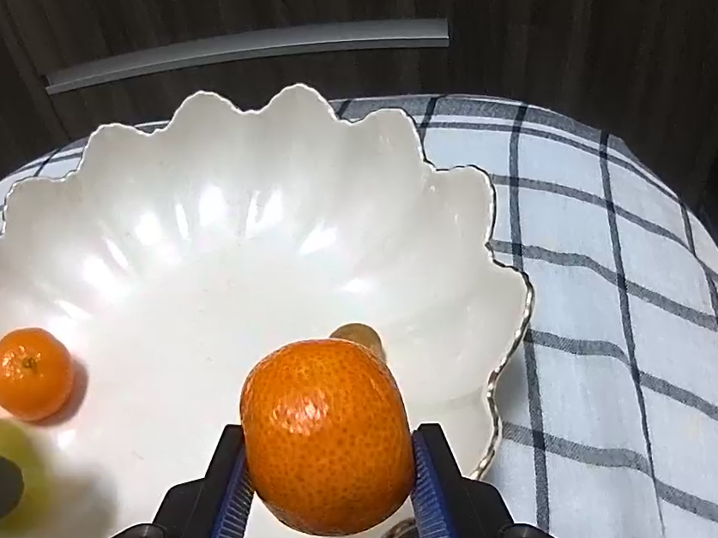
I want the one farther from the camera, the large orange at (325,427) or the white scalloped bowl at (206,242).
The white scalloped bowl

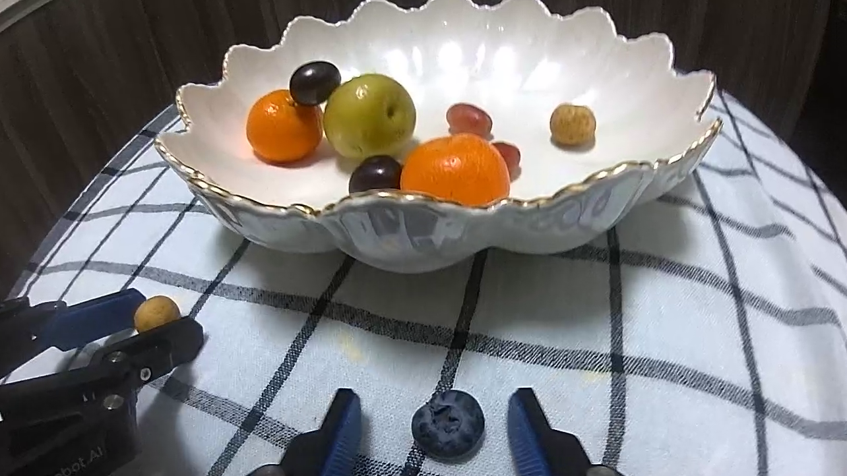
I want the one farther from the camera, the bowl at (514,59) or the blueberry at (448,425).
The bowl

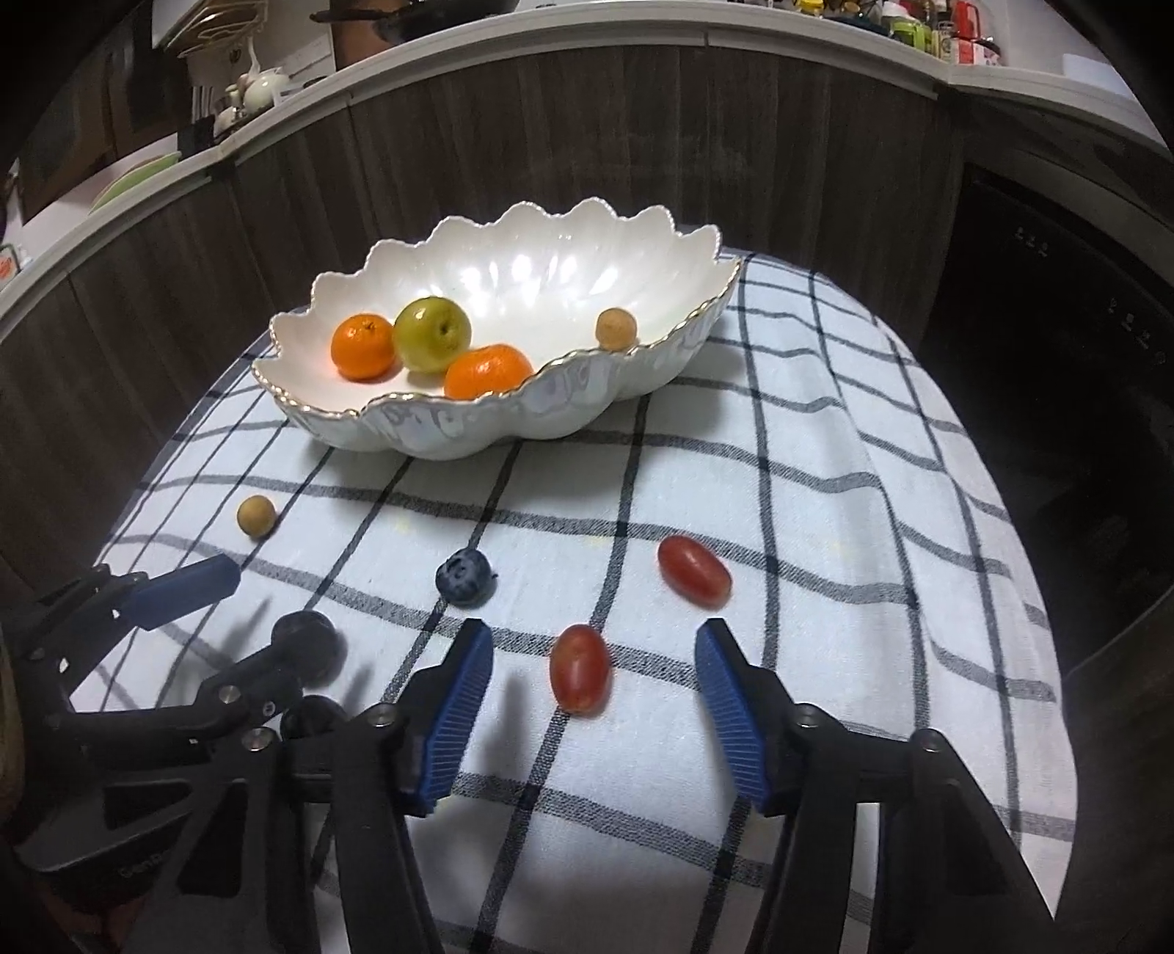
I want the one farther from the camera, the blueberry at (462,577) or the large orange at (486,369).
The large orange

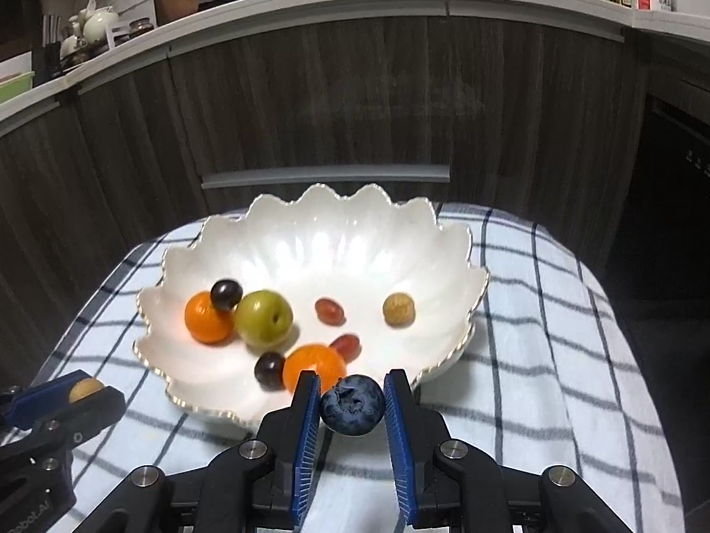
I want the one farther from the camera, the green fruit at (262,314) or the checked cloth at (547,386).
The green fruit

